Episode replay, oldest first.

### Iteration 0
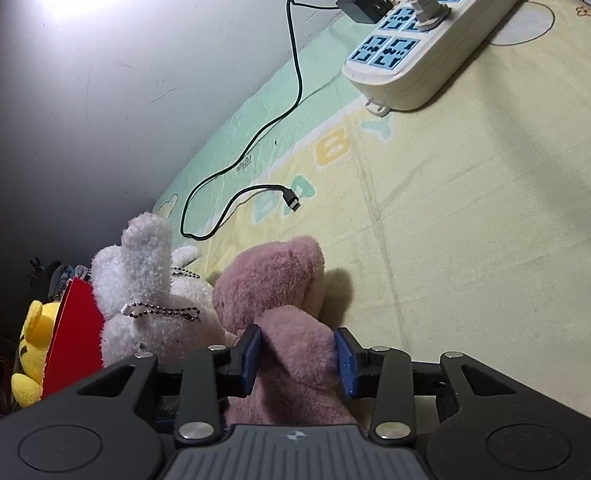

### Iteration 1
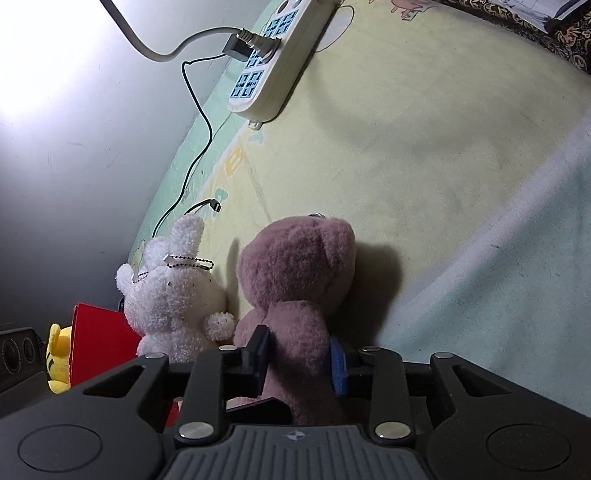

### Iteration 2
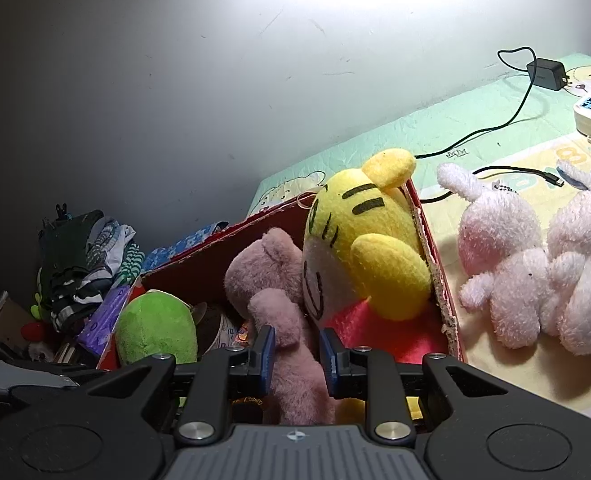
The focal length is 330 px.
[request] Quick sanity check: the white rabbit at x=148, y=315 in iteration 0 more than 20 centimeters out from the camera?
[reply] Nope
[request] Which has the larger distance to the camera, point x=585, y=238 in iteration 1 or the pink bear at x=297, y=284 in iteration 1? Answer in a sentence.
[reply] The pink bear at x=297, y=284 in iteration 1 is further.
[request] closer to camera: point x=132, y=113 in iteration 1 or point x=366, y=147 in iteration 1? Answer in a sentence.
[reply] Point x=366, y=147 in iteration 1 is in front.
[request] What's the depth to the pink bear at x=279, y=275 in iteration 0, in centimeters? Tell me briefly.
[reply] 15.2 centimeters, roughly.
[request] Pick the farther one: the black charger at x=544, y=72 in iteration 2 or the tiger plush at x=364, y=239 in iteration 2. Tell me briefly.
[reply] Looks like the black charger.
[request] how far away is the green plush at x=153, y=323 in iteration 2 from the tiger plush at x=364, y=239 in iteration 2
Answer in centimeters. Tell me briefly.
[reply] ~19.7 centimeters
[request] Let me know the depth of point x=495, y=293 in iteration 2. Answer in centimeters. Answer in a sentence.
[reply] I'd estimate 21.5 centimeters.
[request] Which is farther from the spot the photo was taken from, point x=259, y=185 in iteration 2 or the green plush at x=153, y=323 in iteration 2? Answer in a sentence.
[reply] The more distant is point x=259, y=185 in iteration 2.
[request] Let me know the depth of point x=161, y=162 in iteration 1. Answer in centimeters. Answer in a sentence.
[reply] It's roughly 67.9 centimeters from the lens.
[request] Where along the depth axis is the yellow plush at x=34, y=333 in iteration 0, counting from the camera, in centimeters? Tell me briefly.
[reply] 20.9 centimeters.
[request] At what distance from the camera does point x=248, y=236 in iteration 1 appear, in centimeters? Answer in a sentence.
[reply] The camera is 30.4 centimeters from point x=248, y=236 in iteration 1.
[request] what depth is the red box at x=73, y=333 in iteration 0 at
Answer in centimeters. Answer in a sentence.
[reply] The red box at x=73, y=333 in iteration 0 sits about 23.4 centimeters away.
